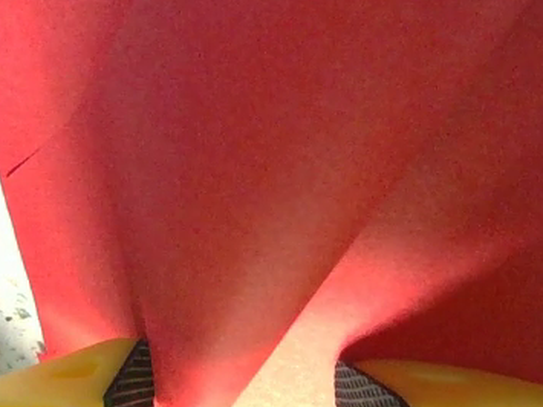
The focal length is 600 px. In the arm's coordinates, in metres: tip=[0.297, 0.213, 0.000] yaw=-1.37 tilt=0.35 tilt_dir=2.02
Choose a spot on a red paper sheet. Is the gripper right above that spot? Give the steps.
Red paper sheet: pixel (352, 63)
Spot straight below the gripper: (260, 367)
Offset right in the image ~ 0.011 m
Offset up in the image ~ 0.054 m
Image right, in the arm's axes = (cos(yaw), sin(yaw)) = (cos(-1.37), sin(-1.37)) = (0.199, -0.980)
Image up, in the arm's axes = (-sin(yaw), cos(yaw)) = (0.980, 0.199)
Move = offset right * image right + offset up * image up = 0.011 * (0.199, -0.980) + 0.054 * (0.980, 0.199) = (0.055, 0.000) m
New position = tip + move = (0.297, 0.213) + (0.055, 0.000) = (0.352, 0.213) m
Length of the move = sqrt(0.055**2 + 0.000**2) = 0.055 m
Lined up (within 0.02 m)? 0.055 >= 0.02, so no
